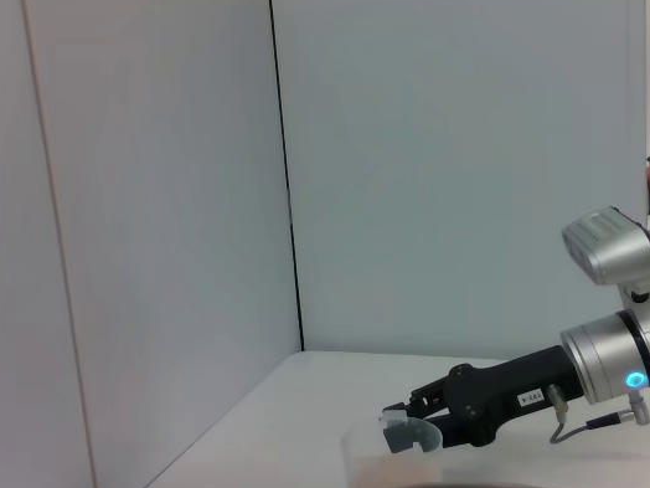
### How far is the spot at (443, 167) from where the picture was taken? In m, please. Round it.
Maybe 0.84 meters.

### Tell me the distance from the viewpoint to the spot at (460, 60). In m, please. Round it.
It's about 0.81 meters away.

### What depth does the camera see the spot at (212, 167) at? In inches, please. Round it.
About 29 inches.

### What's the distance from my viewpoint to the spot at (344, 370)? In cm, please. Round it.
Roughly 86 centimeters from the viewpoint.

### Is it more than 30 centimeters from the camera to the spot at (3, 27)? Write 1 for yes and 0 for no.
1

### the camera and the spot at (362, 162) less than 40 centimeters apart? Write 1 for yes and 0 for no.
0

